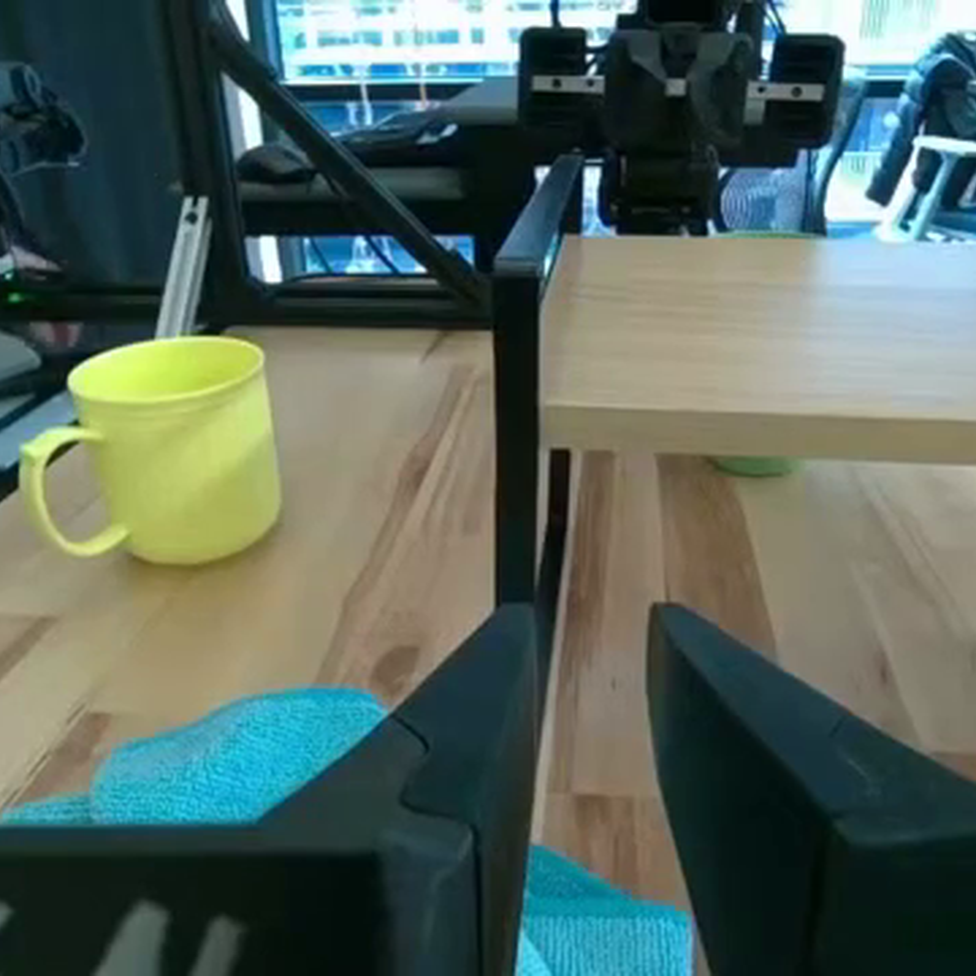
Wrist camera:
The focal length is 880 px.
In photo terms, if a rope tied to the yellow mug is pulled leftwards, does the yellow mug move toward the centre or away from the centre?
[a] away from the centre
[b] toward the centre
Answer: [a]
Is the handle closer to the image's left edge than to its right edge?
[a] yes
[b] no
Answer: [a]
